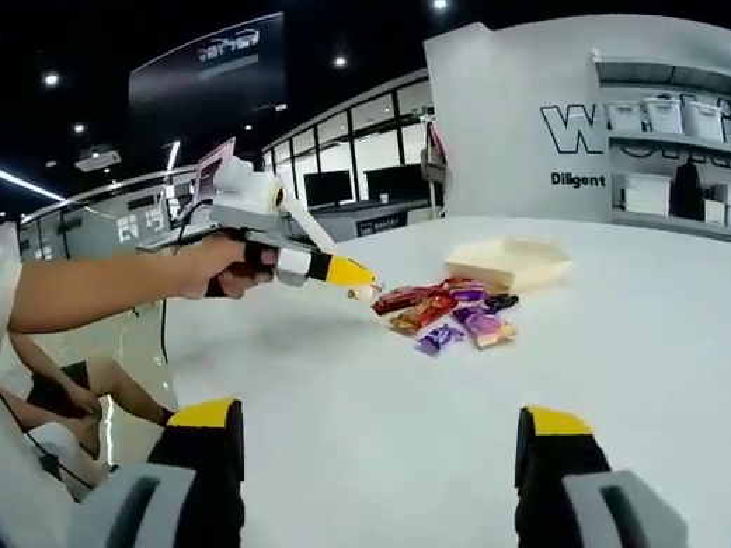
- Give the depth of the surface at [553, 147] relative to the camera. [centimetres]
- About 200 centimetres.
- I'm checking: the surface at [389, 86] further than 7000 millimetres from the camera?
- No.
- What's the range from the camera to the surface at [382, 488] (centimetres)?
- About 13 centimetres.
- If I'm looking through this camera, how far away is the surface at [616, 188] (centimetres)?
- About 162 centimetres.
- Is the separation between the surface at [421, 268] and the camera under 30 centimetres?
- No.
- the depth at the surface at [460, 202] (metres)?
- About 2.75 metres.
